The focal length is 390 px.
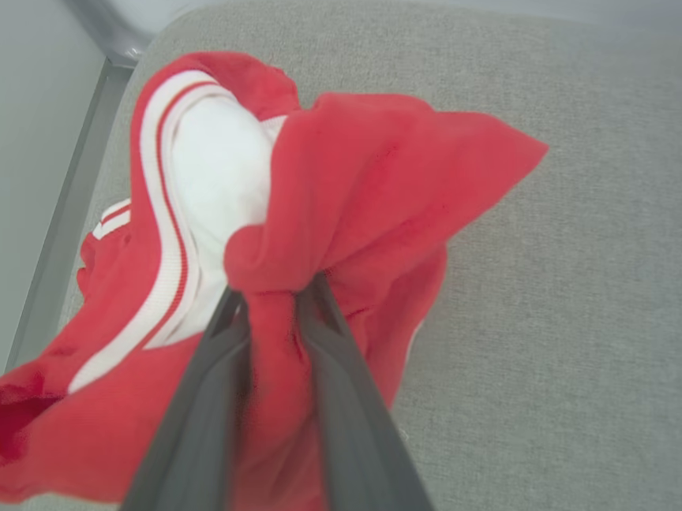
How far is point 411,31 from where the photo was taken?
0.28 m

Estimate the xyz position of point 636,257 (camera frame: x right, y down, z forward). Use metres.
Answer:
(0.166, 0.001, 0.233)

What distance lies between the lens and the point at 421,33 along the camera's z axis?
27.5cm

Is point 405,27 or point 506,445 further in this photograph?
point 405,27

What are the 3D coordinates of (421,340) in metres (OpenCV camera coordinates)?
(0.043, 0.047, 0.221)

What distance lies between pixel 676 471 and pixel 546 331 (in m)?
0.10

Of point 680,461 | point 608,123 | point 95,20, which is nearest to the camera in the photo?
point 680,461

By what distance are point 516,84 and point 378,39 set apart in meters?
0.10

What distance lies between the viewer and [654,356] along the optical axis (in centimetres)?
22.1

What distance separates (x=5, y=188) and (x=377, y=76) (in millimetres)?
448

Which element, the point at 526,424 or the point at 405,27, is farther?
the point at 405,27

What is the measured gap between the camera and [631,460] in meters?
0.21

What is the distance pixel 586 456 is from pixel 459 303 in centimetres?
9.9

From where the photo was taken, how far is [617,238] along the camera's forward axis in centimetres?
23.6

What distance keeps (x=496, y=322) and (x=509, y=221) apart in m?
0.06

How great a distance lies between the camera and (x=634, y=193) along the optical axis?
0.797 ft

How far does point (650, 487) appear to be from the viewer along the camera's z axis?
0.21 m

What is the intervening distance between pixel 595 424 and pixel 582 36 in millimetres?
251

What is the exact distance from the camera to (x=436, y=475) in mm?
208

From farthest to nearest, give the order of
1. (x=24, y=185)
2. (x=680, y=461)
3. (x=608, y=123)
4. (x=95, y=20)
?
1. (x=95, y=20)
2. (x=24, y=185)
3. (x=608, y=123)
4. (x=680, y=461)

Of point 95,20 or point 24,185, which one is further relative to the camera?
point 95,20

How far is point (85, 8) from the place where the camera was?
0.48 meters

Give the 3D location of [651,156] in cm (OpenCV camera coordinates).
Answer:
(18.9, -6.1, 25.0)
